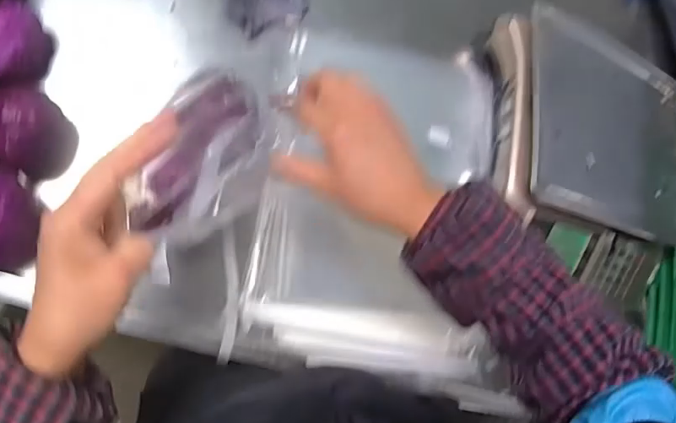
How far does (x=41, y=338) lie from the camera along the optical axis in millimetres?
246

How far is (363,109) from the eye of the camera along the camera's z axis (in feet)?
1.27

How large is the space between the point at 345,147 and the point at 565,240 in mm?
379

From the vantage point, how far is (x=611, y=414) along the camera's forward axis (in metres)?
0.28

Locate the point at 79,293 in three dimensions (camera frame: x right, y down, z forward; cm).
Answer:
(-13.7, 4.3, 25.1)

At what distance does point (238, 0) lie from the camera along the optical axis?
55.3cm

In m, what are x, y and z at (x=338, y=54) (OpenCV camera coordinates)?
(0.007, -0.187, 0.608)

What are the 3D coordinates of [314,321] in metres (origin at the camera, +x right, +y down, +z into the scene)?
(-0.024, 0.122, 0.573)

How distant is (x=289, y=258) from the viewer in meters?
0.56

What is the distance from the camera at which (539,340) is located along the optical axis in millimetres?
327

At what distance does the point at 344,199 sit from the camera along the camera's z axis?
37.7cm

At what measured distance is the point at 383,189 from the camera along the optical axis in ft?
1.24

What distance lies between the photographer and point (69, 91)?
538mm

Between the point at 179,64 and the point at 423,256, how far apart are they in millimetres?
376
